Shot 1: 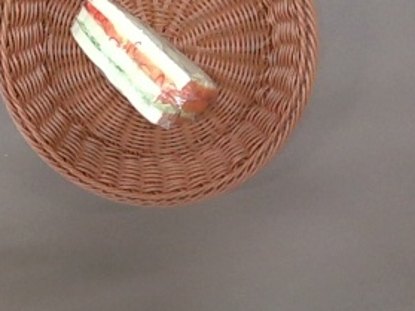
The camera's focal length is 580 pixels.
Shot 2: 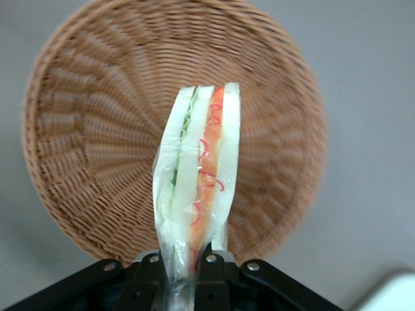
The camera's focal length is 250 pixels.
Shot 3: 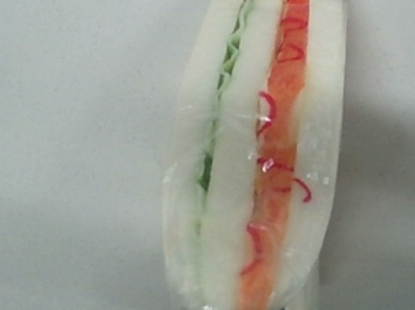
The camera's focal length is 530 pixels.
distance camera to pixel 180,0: 21.6 cm
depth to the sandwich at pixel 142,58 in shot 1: 48.0 cm
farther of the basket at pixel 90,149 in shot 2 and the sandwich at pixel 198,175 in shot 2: the basket
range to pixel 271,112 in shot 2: 26.5 cm
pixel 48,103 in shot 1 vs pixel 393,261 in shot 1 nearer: pixel 48,103 in shot 1
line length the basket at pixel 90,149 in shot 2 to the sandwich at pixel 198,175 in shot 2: 20.1 cm
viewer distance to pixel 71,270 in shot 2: 34.2 cm
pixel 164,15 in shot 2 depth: 23.2 cm
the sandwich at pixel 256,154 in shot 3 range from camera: 15.0 cm
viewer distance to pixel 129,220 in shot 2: 30.3 cm
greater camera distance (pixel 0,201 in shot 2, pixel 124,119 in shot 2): pixel 0,201 in shot 2
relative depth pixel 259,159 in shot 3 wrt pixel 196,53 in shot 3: -2.4 cm
